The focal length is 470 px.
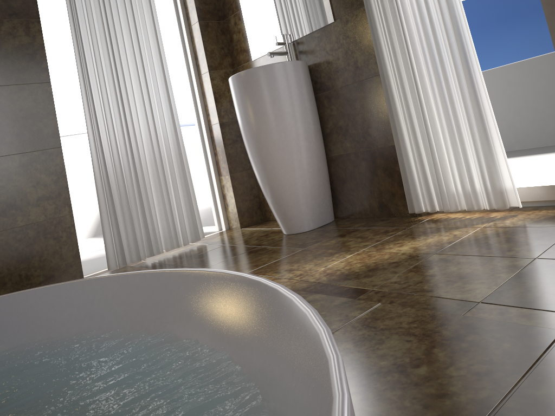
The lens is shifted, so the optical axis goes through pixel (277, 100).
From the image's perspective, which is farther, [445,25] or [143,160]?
[143,160]

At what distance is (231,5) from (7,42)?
4.59 ft

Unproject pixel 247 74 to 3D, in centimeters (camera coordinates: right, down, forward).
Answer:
(-16, -14, 246)

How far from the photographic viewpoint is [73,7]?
2651 mm

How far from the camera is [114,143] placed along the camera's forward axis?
2617 millimetres

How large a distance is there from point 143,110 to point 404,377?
2.37 m

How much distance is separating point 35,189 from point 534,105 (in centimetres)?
403

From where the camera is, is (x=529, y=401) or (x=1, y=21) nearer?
(x=529, y=401)

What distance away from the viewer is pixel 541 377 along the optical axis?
22.4 inches

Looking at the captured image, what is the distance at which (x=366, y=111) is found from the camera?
95.8 inches

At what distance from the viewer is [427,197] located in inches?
83.9

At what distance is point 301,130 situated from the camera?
2.45 metres

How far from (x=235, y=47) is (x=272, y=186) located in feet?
3.84

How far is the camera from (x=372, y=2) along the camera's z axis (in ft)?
7.54

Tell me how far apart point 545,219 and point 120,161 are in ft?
6.79

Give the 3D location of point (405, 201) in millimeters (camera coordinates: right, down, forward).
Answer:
(628, 500, 2305)

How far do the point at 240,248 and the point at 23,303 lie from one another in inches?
47.3

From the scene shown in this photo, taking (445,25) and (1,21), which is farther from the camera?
(1,21)

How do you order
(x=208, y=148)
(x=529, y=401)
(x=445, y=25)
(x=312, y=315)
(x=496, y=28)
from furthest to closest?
(x=496, y=28) → (x=208, y=148) → (x=445, y=25) → (x=312, y=315) → (x=529, y=401)

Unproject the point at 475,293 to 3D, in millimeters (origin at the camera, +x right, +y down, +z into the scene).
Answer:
(499, 487, 1179)

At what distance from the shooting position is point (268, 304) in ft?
2.87

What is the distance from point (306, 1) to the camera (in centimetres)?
268

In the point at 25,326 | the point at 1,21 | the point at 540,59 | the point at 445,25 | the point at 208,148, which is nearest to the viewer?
the point at 25,326
